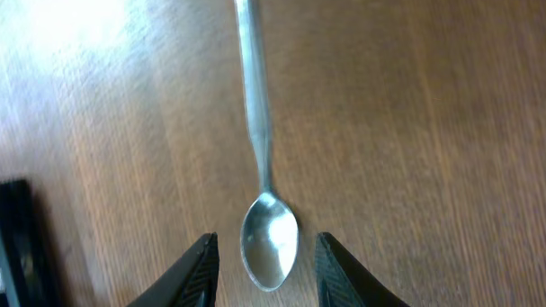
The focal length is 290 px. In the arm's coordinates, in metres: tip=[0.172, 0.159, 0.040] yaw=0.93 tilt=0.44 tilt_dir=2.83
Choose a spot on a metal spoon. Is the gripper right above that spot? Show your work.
Metal spoon: pixel (269, 231)
Going straight down, the gripper lands at: (282, 210)
Error right in the image ≈ -0.006 m
Error up in the image ≈ -0.010 m
Image right, in the arm's axes = (cos(yaw), sin(yaw)) = (cos(0.93), sin(0.93)) = (0.598, 0.802)
Image up, in the arm's axes = (-sin(yaw), cos(yaw)) = (-0.802, 0.598)
Move = error right × image right + error up × image up = -0.006 × (0.598, 0.802) + (-0.010) × (-0.802, 0.598) = (0.004, -0.011) m
Target = tip + move = (0.172, 0.159) + (0.004, -0.011) = (0.176, 0.148) m
Distance to move = √(0.004² + (-0.011)²) = 0.012 m
Lined up (within 0.02 m)? 0.012 < 0.02, so yes
